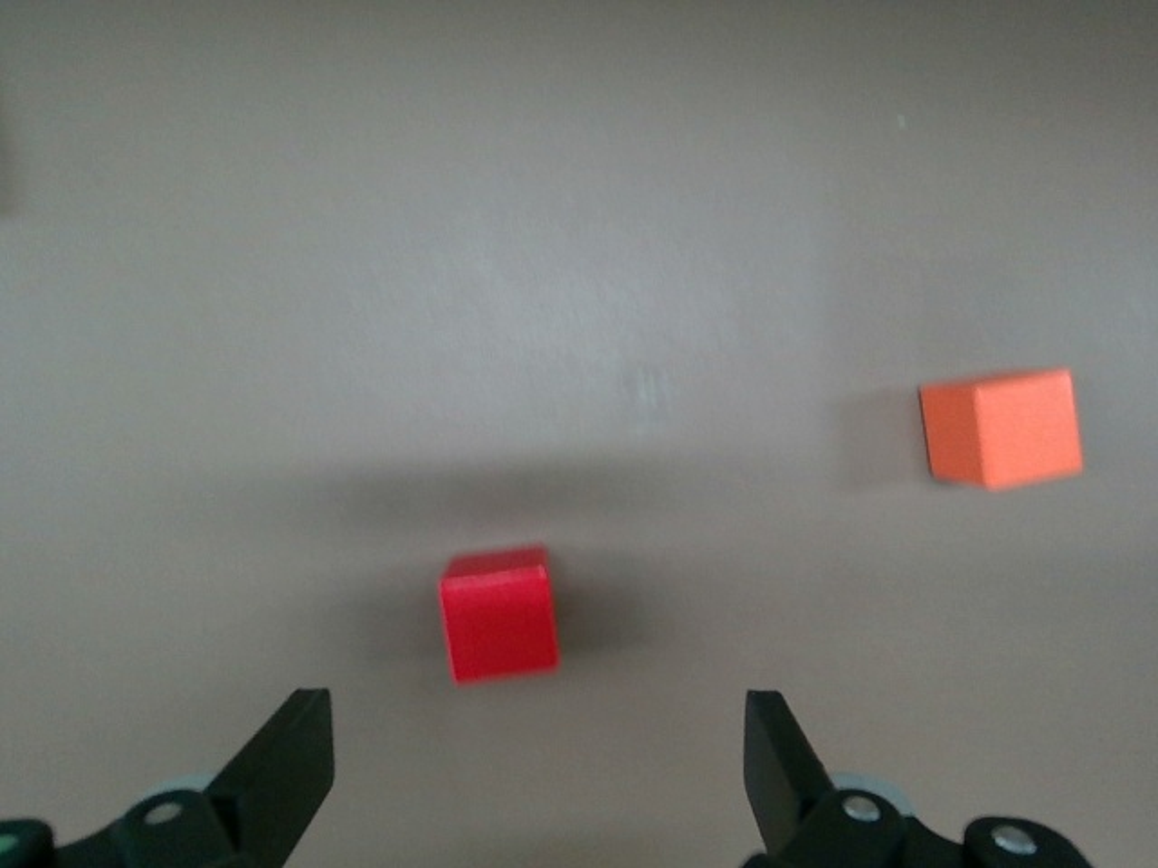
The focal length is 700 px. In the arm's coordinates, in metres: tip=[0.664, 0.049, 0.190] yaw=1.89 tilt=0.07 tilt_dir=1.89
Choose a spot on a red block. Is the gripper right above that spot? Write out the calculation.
Red block: at (493, 592)
Going straight down, the gripper lands at: (538, 528)
Error right in the picture ≈ -0.021 m
Error up in the picture ≈ -0.018 m
Picture right, in the arm's axes = (cos(yaw), sin(yaw)) = (cos(1.89), sin(1.89)) = (-0.314, 0.949)
Picture up, in the arm's axes = (-sin(yaw), cos(yaw)) = (-0.949, -0.314)
Move = error right * picture right + error up * picture up = -0.021 * (-0.314, 0.949) + (-0.018) * (-0.949, -0.314) = (0.024, -0.014) m
New position = tip + move = (0.664, 0.049) + (0.024, -0.014) = (0.688, 0.035) m
Distance to move = sqrt(0.024^2 + (-0.014)^2) = 0.028 m
Lined up (within 0.02 m)? 0.028 >= 0.02, so no
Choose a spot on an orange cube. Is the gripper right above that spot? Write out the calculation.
Orange cube: at (999, 433)
Going straight down, the gripper lands at: (538, 528)
Error right in the picture ≈ 0.219 m
Error up in the picture ≈ 0.047 m
Picture right, in the arm's axes = (cos(yaw), sin(yaw)) = (cos(1.89), sin(1.89)) = (-0.314, 0.949)
Picture up, in the arm's axes = (-sin(yaw), cos(yaw)) = (-0.949, -0.314)
Move = error right * picture right + error up * picture up = 0.219 * (-0.314, 0.949) + 0.047 * (-0.949, -0.314) = (-0.113, 0.193) m
New position = tip + move = (0.664, 0.049) + (-0.113, 0.193) = (0.551, 0.242) m
Distance to move = sqrt((-0.113)^2 + 0.193^2) = 0.224 m
Lined up (within 0.02 m)? 0.224 >= 0.02, so no
